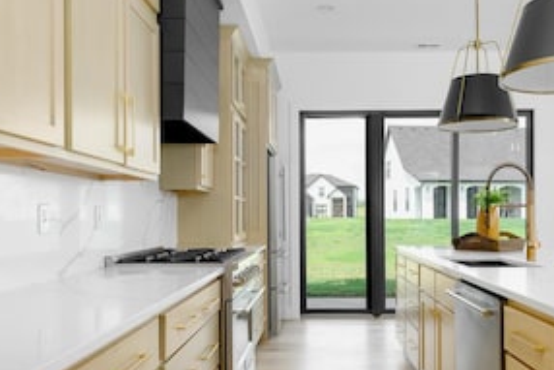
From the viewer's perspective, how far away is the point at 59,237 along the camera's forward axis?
2.32 meters

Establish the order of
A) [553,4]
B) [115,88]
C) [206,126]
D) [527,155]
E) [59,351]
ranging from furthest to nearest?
[527,155] > [206,126] > [115,88] > [553,4] > [59,351]

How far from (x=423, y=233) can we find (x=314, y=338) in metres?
1.88

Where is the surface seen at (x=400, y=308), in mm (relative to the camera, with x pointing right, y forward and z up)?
(1031, 4154, -1032)

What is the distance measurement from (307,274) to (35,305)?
14.6ft

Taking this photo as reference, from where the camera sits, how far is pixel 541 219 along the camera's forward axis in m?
5.51

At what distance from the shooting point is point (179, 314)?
188 cm

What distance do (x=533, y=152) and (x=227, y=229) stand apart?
3.71m

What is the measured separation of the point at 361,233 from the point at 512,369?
419cm

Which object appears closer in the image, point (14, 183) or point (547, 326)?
point (547, 326)

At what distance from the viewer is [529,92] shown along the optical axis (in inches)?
98.4

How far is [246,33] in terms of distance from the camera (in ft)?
14.3

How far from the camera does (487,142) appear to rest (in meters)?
5.66

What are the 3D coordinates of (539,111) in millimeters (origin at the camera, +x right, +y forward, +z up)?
(2979, 5521, 838)

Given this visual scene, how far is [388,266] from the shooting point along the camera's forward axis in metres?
5.70

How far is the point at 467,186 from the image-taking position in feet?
18.6

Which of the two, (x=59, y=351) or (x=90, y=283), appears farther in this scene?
(x=90, y=283)

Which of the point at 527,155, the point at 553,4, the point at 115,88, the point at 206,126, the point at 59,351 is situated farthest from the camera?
the point at 527,155

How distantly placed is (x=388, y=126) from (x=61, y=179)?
412cm

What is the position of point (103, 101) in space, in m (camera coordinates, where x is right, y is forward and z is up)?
(-0.63, 2.15, 0.31)

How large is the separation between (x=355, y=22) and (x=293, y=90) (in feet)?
4.44

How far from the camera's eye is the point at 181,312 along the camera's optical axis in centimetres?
191

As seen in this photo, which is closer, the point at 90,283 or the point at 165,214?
the point at 90,283
